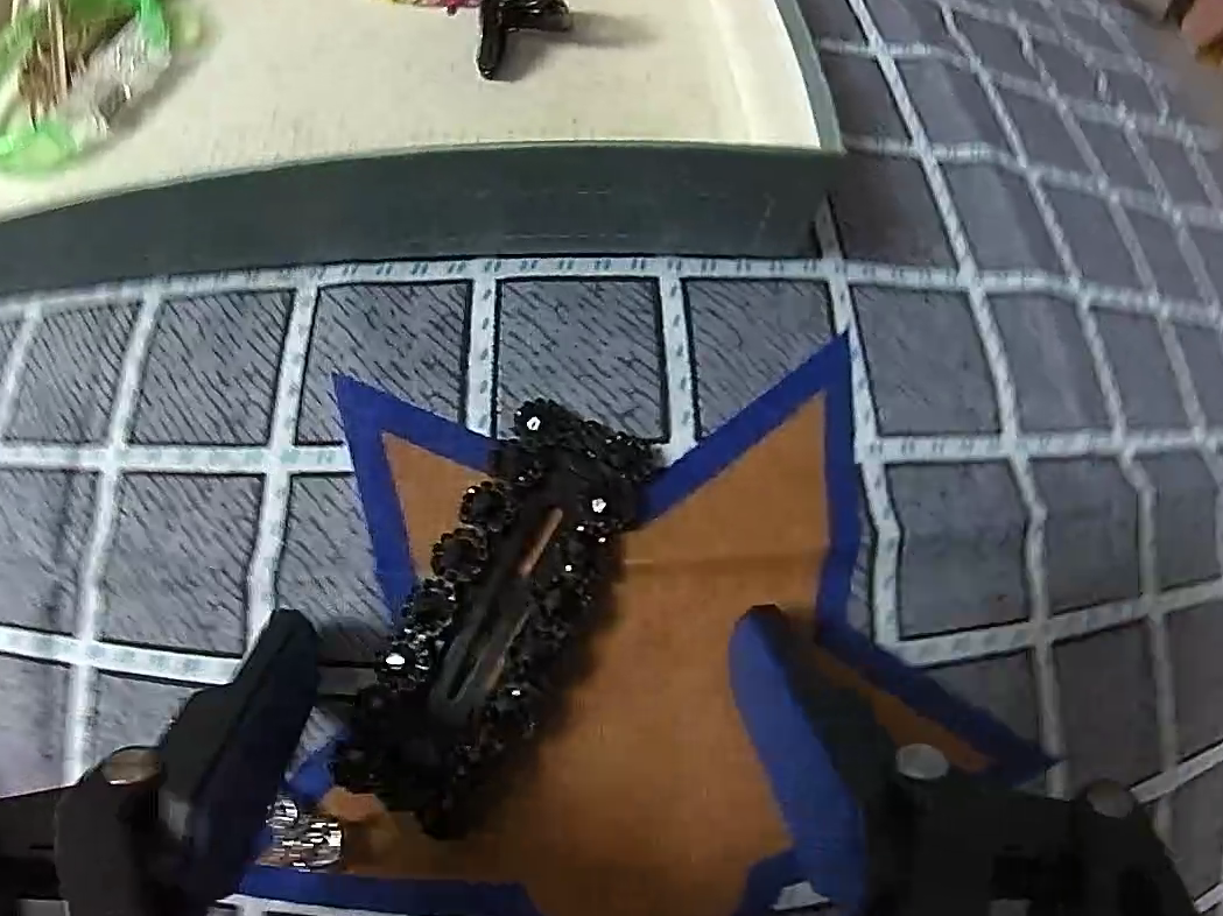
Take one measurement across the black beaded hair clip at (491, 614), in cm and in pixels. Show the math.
Real size ≈ 2.9 cm
Endpoints: (423, 580), (574, 657)
Apparent size = sqrt((574 - 423)^2 + (657 - 580)^2) = 169 px
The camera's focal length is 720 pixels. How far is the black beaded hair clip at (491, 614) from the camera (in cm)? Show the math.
Distance = focal length * real size / apparent size = 720 * 2.9 / 169 = 12.4 cm
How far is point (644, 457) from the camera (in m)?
0.132
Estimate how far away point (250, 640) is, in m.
0.122
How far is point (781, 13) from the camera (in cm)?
14.1
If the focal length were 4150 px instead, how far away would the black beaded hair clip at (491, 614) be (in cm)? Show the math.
Distance = focal length * real size / apparent size = 4150 * 2.9 / 169 = 71.2 cm
